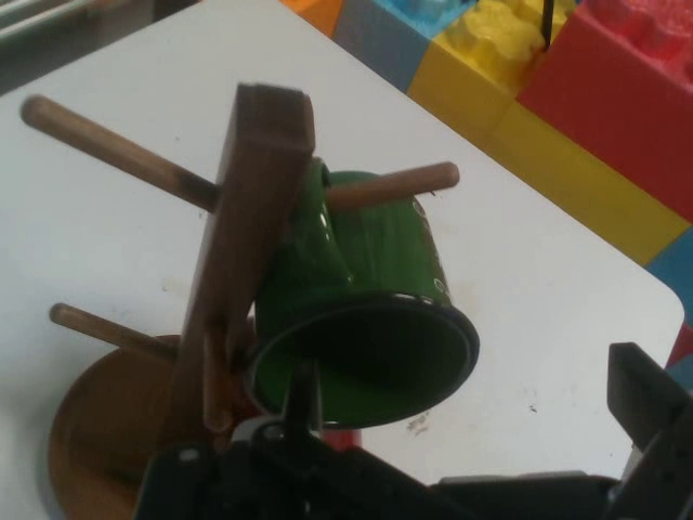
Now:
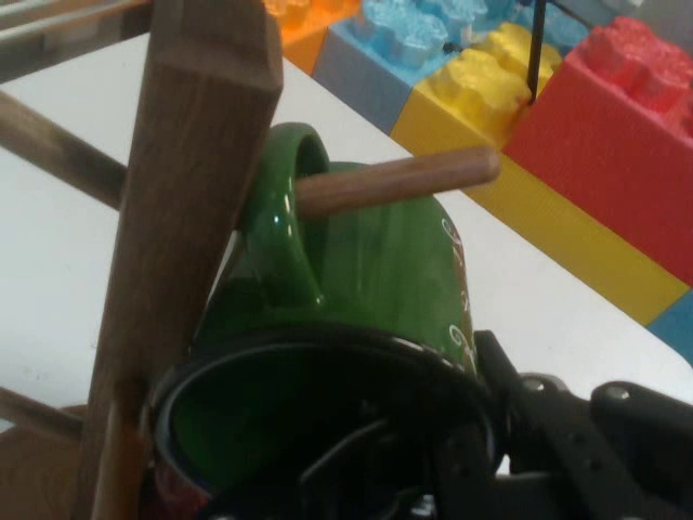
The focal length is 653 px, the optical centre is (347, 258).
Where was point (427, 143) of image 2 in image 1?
[444, 94]
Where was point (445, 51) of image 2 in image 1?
[462, 1]
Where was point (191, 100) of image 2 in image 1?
[261, 159]
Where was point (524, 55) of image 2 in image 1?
[538, 3]
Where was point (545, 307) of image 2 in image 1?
[546, 249]
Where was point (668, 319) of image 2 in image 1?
[670, 254]
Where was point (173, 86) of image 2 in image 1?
[252, 153]
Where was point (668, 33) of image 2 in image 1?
out of view
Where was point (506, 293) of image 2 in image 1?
[510, 238]
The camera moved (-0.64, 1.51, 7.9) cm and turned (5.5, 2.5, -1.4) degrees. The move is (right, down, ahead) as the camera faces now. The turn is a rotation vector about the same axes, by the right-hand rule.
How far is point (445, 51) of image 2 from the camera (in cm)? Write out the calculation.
Match in image 1: (462, 1)
Lens distortion: small
With the camera's turn undone = (462, 1) rotated by (-5.5, -2.5, 1.4) degrees = (435, 75)
Shift in y = 75 - 51 = 24 px
Pixels from centre = 75 - 258 = -183 px
Depth = (focal length * move down - pixels from centre * move ahead) / shift = (653 * 1.51 - (-183) * 7.9) / 24 = (986.03 - (-1445.7)) / 24 = 2431.73 / 24 = 101.3 cm
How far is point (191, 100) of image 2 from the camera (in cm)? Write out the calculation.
Match in image 1: (261, 159)
Lens distortion: small
With the camera's turn undone = (261, 159) rotated by (-5.5, -2.5, 1.4) degrees = (235, 220)
Shift in y = 220 - 100 = 120 px
Pixels from centre = 220 - 258 = -38 px
Depth = (focal length * move down - pixels from centre * move ahead) / shift = (653 * 1.51 - (-38) * 7.9) / 120 = (986.03 - (-300.2)) / 120 = 1286.23 / 120 = 10.7 cm
